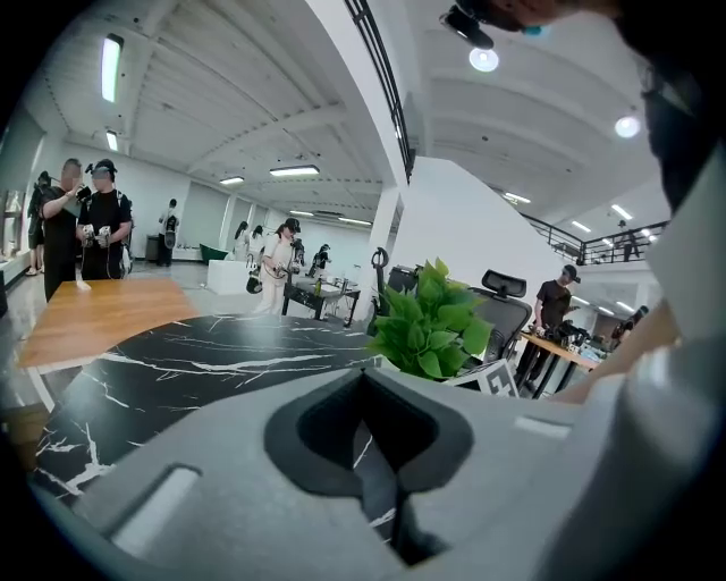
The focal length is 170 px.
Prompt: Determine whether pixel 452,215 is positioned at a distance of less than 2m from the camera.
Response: no

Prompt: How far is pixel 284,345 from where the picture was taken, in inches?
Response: Estimated at 15.8in.

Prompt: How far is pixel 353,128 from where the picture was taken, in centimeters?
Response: Close to 172.7cm.

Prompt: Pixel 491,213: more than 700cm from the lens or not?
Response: no

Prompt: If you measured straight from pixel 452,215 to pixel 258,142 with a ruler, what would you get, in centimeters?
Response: Estimated: 390.9cm.

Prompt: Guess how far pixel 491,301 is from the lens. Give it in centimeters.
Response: Depth: 111.1cm.

